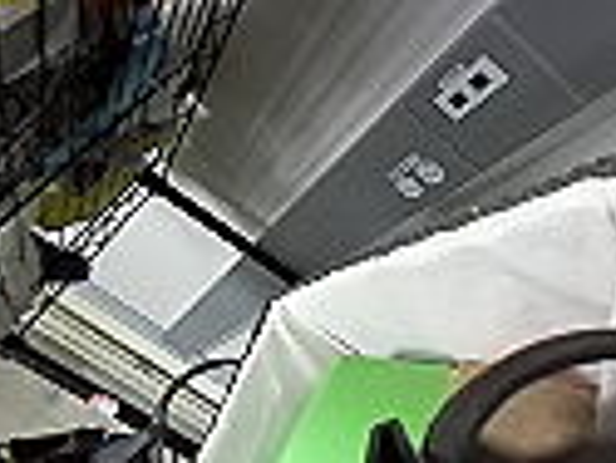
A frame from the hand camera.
[INFO] farther from lens, the point at (273, 27) or the point at (569, 110): point at (273, 27)
[INFO] the point at (179, 297) depth (from camera) (meters): 1.27
[INFO] distance camera to the point at (76, 130) (meters): 0.40
[INFO] depth reading for the point at (347, 219) (meters): 0.64
[INFO] estimated 3D distance, the point at (337, 115) to the point at (347, 219) (meters): 0.16
[INFO] the point at (337, 115) range from camera (meters): 0.56
[INFO] camera range to the point at (248, 76) (meters): 0.59
[INFO] dist the point at (273, 27) to the point at (569, 110) (meters): 0.34
